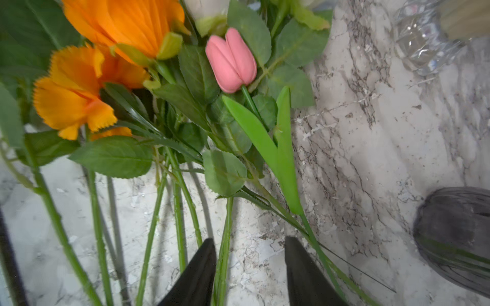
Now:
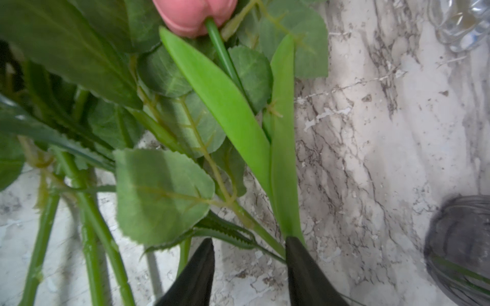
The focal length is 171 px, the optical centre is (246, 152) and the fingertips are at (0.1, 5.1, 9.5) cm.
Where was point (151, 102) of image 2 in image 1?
[212, 127]
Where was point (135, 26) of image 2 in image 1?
[207, 92]
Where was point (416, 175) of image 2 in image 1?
[398, 171]
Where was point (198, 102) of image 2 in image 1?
[236, 126]
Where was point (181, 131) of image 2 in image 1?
[227, 142]
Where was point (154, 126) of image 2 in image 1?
[216, 140]
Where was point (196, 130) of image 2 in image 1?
[235, 141]
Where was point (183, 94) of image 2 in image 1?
[229, 122]
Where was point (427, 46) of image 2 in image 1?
[396, 74]
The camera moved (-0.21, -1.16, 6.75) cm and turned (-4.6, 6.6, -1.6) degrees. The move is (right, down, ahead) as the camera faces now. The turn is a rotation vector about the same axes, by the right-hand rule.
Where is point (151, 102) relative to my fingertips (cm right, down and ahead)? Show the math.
Match in image 1: (212, 127)
Lens distortion: small
With the camera's turn undone = (212, 127) rotated by (4.6, -6.6, 1.6) degrees = (191, 111)
Parallax in x = 191 − 151 = 40 px
Pixels from centre = 191 − 246 = -55 px
Depth = (focal length × move right − pixels from centre × move ahead) / parallax = (171 × (-0.21) − (-55) × 6.75) / 40 = (-35.91 − (-371.25)) / 40 = 335.34 / 40 = 8.4 cm
Right of the camera ≈ -4.6 cm
Down from the camera ≈ -2.3 cm
Offset = (right, down, depth) − fingertips = (-4.6, -2.3, 8.4) − (0.1, 5.1, 9.5) = (-4.7, -7.4, -1.1) cm
Is that point where the fingertips would close? no
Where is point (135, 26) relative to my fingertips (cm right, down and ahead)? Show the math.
Match in image 1: (207, 92)
Lens distortion: small
With the camera's turn undone = (207, 92) rotated by (4.6, -6.6, 1.6) degrees = (186, 72)
Parallax in x = 186 − 135 = 51 px
Pixels from centre = 186 − 246 = -60 px
Depth = (focal length × move right − pixels from centre × move ahead) / parallax = (171 × (-0.21) − (-60) × 6.75) / 51 = (-35.91 − (-405)) / 51 = 369.09 / 51 = 7.2 cm
Right of the camera ≈ -4.7 cm
Down from the camera ≈ -5.0 cm
Offset = (right, down, depth) − fingertips = (-4.7, -5.0, 7.2) − (0.1, 5.1, 9.5) = (-4.8, -10.1, -2.3) cm
Is that point where the fingertips would close? no
